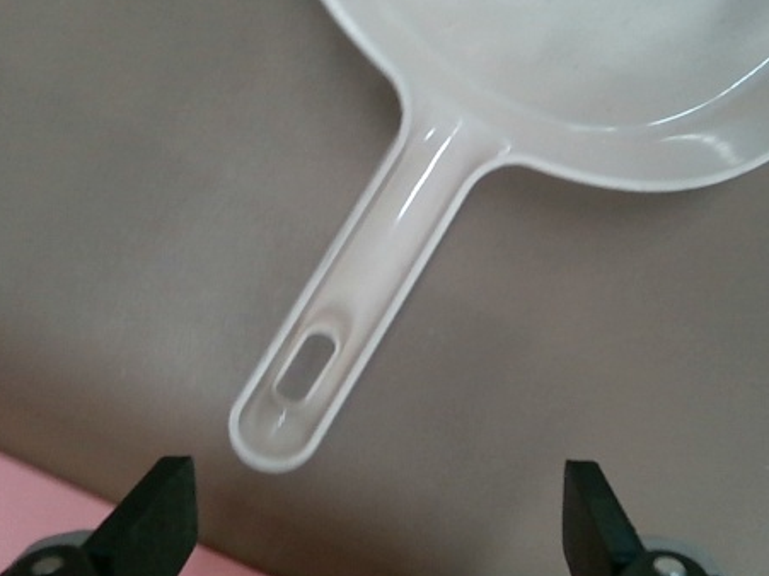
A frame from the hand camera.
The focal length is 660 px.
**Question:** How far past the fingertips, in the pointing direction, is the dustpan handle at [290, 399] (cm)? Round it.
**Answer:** 6 centimeters

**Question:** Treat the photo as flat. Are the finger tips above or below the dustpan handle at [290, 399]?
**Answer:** Below

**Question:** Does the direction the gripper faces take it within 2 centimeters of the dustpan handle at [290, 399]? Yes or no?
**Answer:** No

